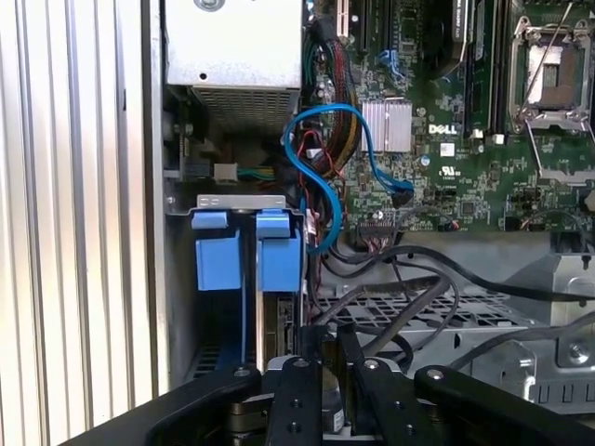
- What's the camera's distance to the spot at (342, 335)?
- 0.137 m
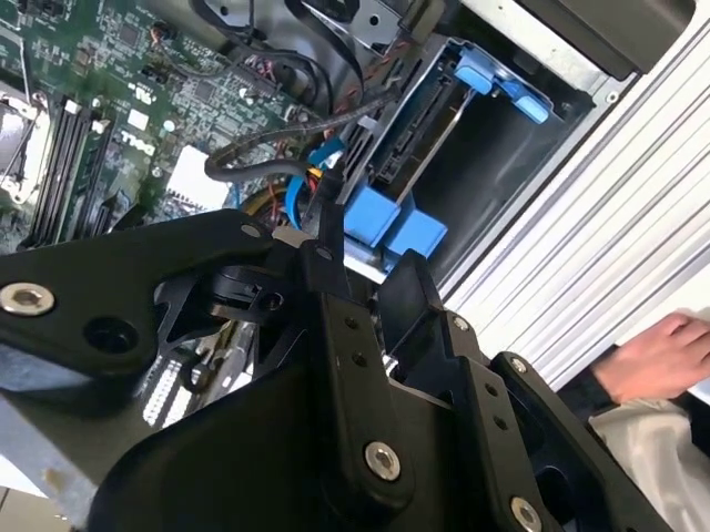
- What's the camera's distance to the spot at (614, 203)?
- 0.377 m
